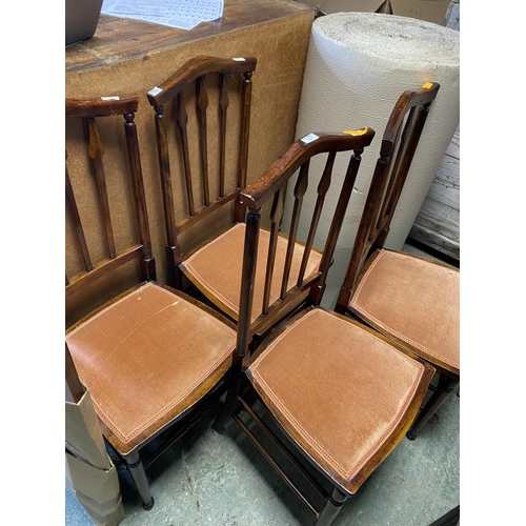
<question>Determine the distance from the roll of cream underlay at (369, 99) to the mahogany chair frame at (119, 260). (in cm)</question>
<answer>68.3 centimeters</answer>
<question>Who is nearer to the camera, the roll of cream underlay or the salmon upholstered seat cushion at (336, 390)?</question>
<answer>The salmon upholstered seat cushion</answer>
